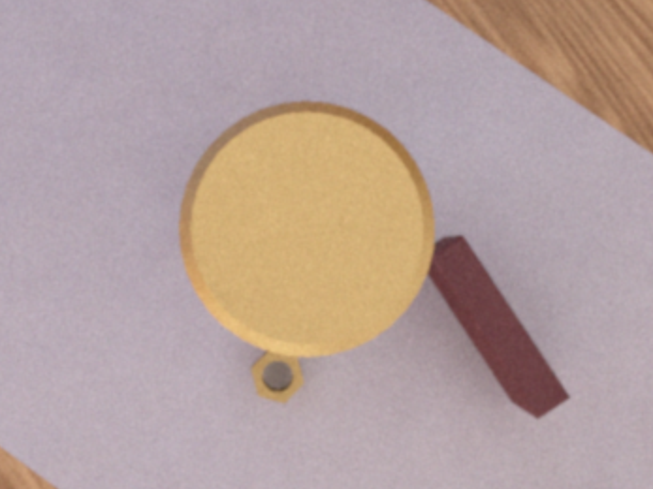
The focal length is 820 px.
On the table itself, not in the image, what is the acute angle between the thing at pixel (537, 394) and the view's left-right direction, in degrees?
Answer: 57
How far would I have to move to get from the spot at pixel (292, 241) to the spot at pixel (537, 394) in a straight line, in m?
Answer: 0.129
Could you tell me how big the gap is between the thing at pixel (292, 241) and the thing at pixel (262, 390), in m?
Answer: 0.011
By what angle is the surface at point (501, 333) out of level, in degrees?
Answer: 0
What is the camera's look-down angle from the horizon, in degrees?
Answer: 87
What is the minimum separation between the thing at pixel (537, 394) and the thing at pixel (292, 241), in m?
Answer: 0.012
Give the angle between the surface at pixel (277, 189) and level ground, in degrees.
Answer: 0
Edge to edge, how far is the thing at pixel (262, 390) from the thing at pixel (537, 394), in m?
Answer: 0.063
